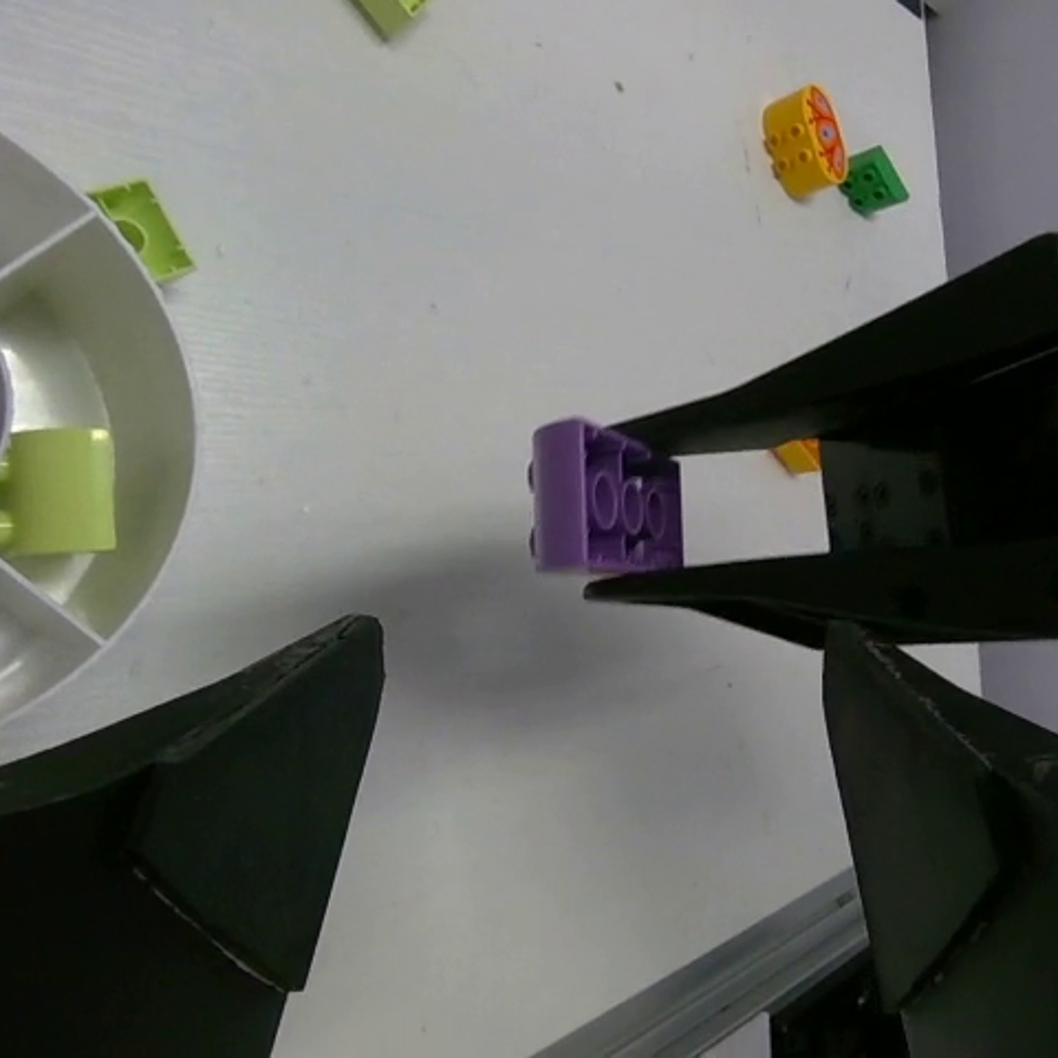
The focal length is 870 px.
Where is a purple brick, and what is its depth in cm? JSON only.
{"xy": [605, 490], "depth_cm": 19.6}
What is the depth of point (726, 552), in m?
0.509
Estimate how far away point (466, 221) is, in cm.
39.4
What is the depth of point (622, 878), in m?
0.438
